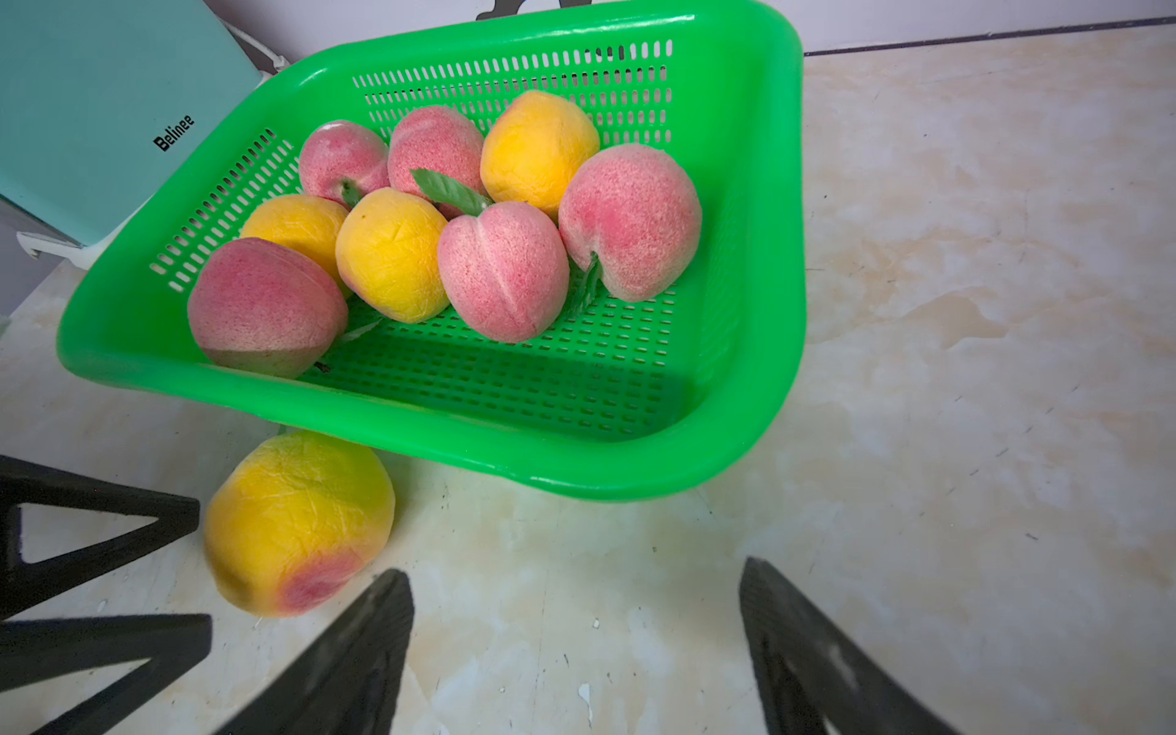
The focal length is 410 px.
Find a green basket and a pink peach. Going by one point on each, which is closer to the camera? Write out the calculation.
Green basket: at (614, 409), depth ≈ 23.3 cm
Pink peach: at (631, 210), depth ≈ 20.9 cm
Depths: 20.9 < 23.3
Answer: pink peach
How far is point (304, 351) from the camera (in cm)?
23.2
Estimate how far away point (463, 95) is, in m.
0.299
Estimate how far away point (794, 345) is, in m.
0.136
